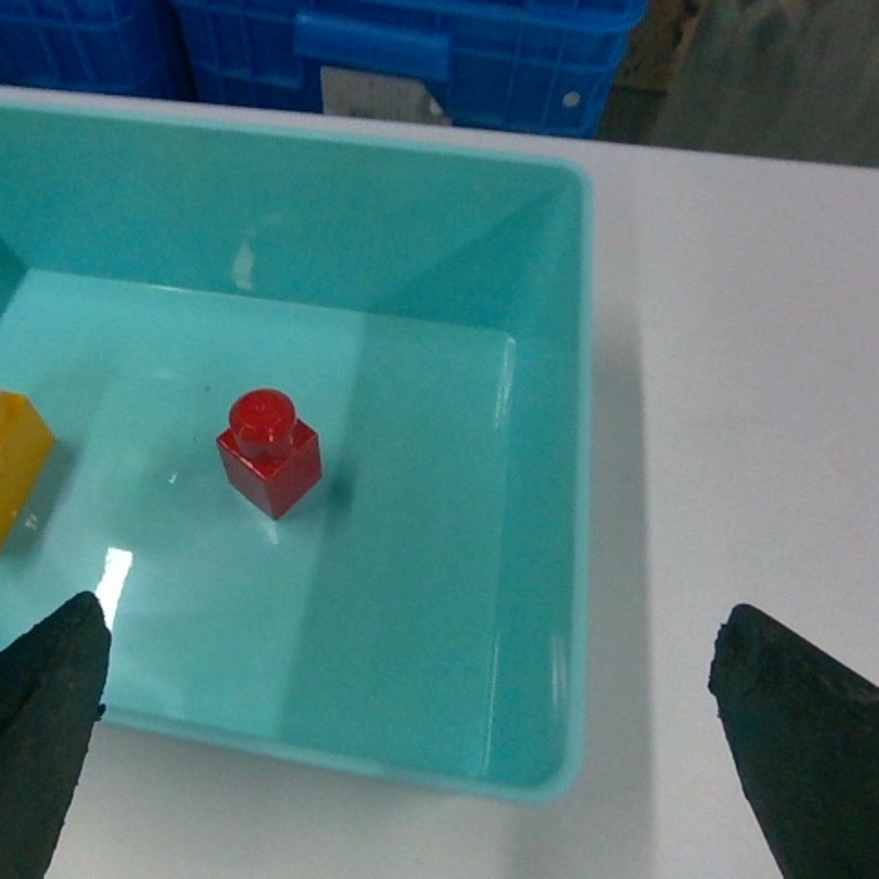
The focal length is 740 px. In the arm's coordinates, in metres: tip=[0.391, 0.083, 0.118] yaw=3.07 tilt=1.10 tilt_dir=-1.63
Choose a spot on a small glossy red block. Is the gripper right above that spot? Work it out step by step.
Small glossy red block: at (270, 453)
Going straight down, the gripper lands at: (385, 762)
Offset right in the picture ≈ -0.042 m
Offset up in the picture ≈ 0.118 m
Picture right, in the arm's axes = (cos(yaw), sin(yaw)) = (cos(3.07), sin(3.07)) = (-0.997, 0.072)
Picture up, in the arm's axes = (-sin(yaw), cos(yaw)) = (-0.072, -0.997)
Move = offset right × picture right + offset up × picture up = -0.042 × (-0.997, 0.072) + 0.118 × (-0.072, -0.997) = (0.033, -0.121) m
New position = tip + move = (0.391, 0.083) + (0.033, -0.121) = (0.424, -0.038) m
Distance to move = √(0.033² + (-0.121)²) = 0.125 m
Lined up (within 0.02 m)? 0.125 ≥ 0.02, so no
